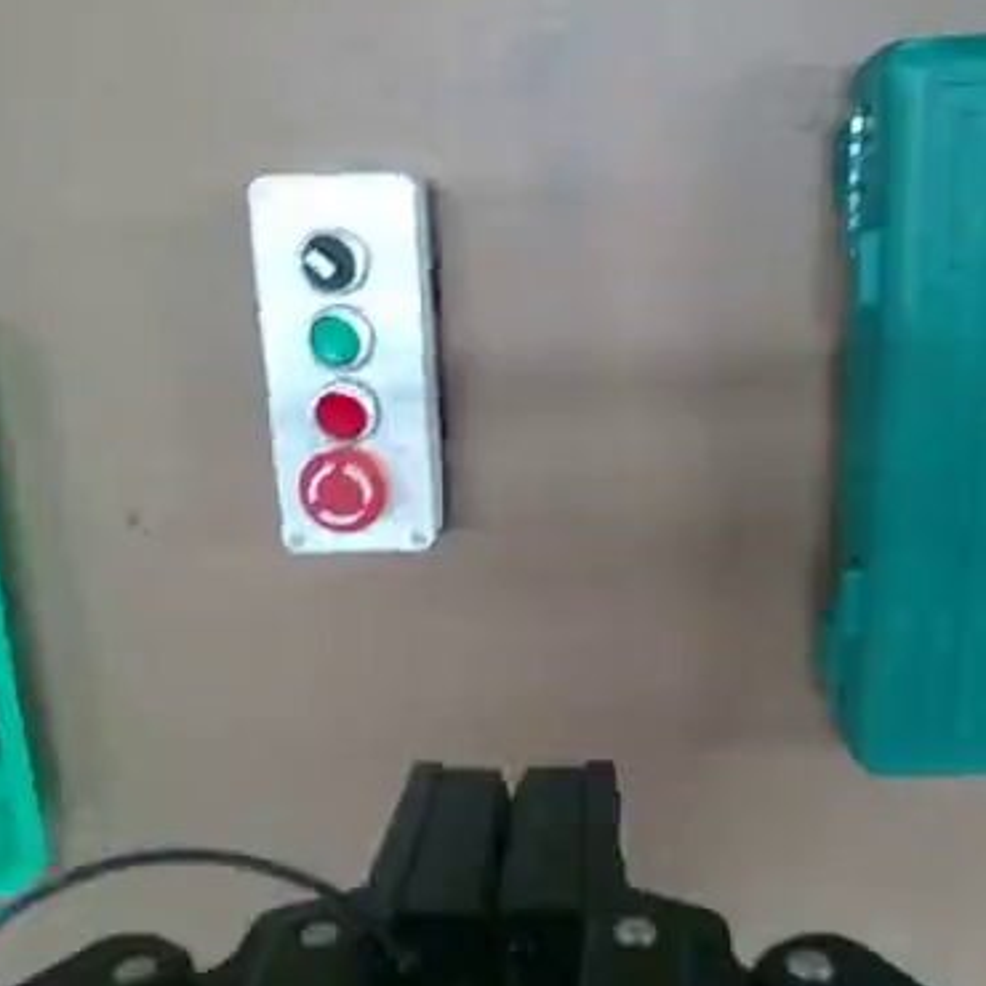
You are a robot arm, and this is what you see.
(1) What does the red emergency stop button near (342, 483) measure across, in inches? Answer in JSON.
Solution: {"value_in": 1.5}
